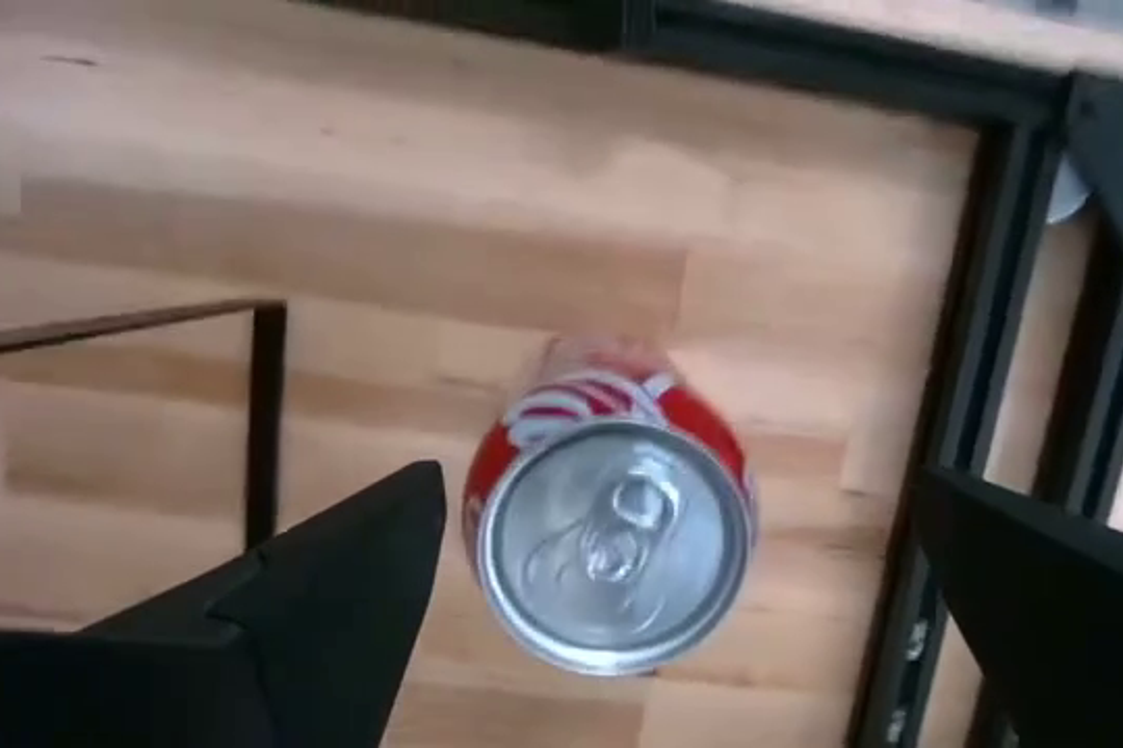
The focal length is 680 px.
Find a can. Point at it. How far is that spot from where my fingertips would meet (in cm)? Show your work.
Where the fingertips would meet: pixel (697, 489), depth ≈ 10.9 cm
Can: pixel (608, 499), depth ≈ 14.5 cm
Ahead = object depth - fingertip depth = 14.5 - 10.9 = 3.6 cm
Right of the fingertips ≈ -1.6 cm
Down from the fingertips ≈ 0.8 cm
Distance = sqrt(ahead^2 + right^2 + down^2) = sqrt(3.6^2 + (-1.6)^2 + 0.8^2) = 4.0 cm
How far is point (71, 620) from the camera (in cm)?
24.9
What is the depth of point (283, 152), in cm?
22.8
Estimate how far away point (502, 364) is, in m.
0.247
